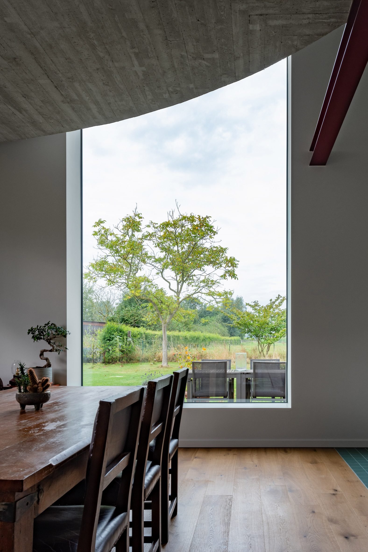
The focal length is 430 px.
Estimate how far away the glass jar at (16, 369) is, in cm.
245.7
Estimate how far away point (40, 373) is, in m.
4.535
